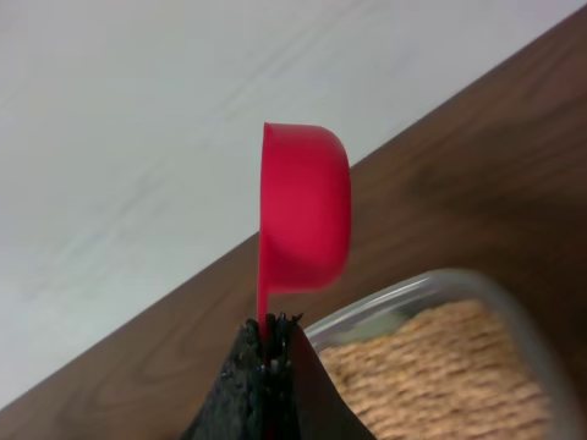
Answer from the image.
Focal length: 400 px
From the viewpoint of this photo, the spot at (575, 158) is 30.9 cm away.
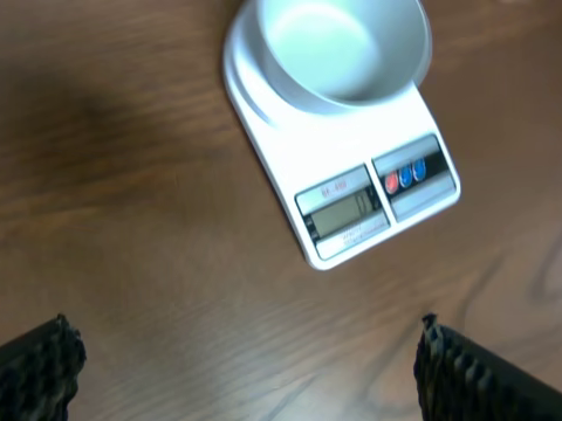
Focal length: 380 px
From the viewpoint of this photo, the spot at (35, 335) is 8.0 cm away.
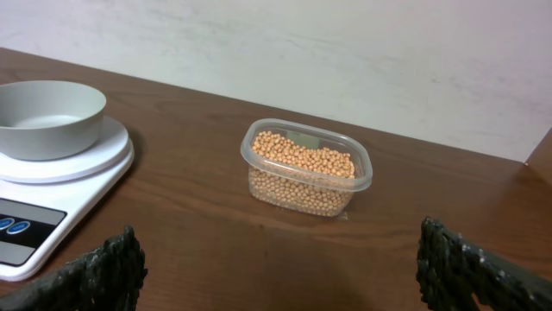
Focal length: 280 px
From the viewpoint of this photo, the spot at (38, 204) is 27.0 cm away.
